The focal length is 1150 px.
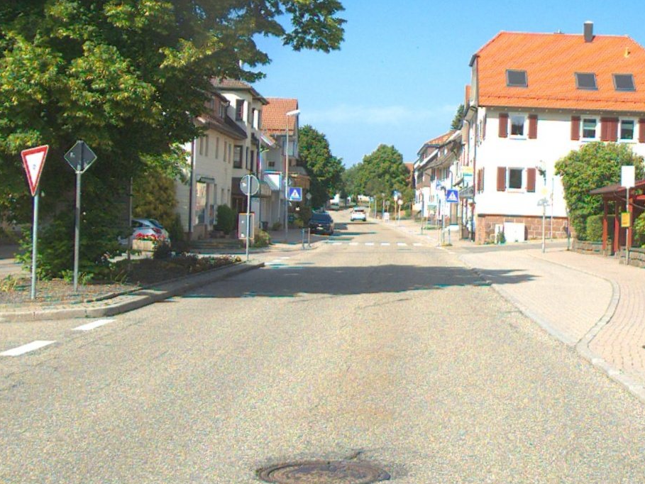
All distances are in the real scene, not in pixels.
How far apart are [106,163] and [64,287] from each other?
92.9 inches

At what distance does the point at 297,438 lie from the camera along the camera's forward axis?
8.34 metres

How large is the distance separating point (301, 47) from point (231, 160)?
4683cm

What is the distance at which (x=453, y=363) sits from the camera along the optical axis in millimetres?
12706

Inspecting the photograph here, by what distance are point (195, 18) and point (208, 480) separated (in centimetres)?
1510

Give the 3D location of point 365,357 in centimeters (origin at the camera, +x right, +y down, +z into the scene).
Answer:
(51, 127, 1328)

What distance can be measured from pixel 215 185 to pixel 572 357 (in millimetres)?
50354

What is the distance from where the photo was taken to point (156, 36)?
2008 cm

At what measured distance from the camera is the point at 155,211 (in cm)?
5674

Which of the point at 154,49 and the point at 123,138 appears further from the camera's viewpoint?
the point at 123,138

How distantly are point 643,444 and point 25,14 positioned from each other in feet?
51.6

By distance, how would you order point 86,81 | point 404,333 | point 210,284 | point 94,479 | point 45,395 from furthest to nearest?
point 210,284, point 86,81, point 404,333, point 45,395, point 94,479

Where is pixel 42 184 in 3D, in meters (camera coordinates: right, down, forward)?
(-4.47, -0.88, 18.78)

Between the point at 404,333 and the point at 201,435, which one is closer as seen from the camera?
the point at 201,435

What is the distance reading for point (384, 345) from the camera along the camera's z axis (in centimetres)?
1465

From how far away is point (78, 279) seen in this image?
2117cm

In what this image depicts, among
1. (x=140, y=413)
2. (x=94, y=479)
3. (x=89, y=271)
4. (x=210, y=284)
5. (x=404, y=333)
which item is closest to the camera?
(x=94, y=479)

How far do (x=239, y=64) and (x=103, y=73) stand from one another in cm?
270

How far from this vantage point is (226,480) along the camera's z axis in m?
6.97

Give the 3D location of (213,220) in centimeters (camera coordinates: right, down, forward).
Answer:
(-590, -113, 6341)

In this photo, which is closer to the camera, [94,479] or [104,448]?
[94,479]

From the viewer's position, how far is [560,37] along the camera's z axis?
7294 cm

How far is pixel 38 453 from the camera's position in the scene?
785 centimetres
